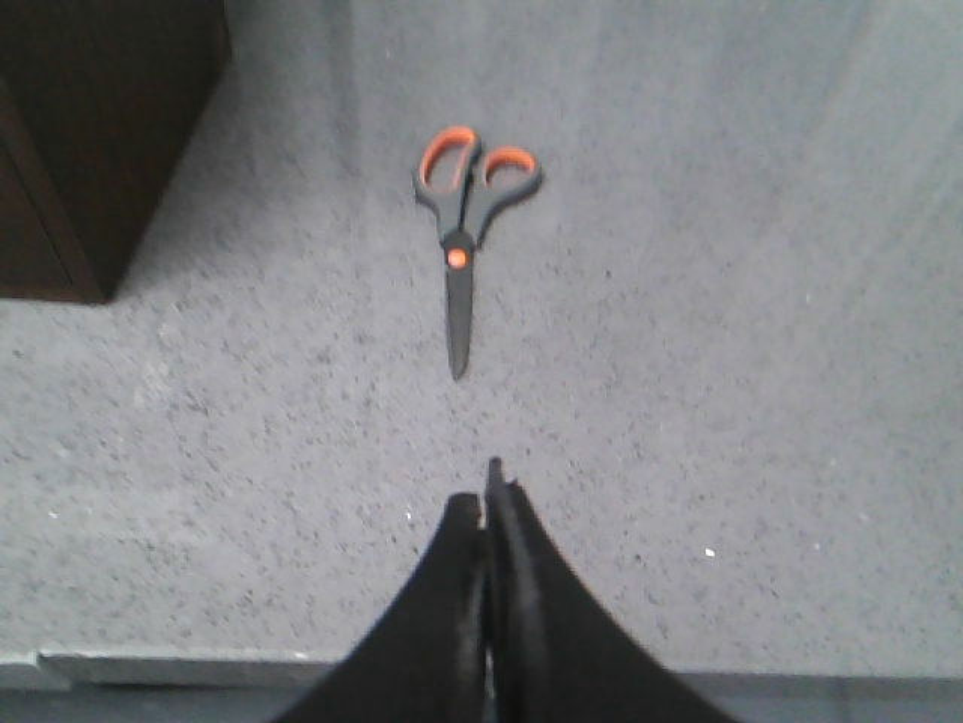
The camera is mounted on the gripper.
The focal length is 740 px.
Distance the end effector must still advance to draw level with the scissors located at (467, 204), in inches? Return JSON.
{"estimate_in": 13.9}

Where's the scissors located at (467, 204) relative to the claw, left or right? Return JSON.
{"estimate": "left"}

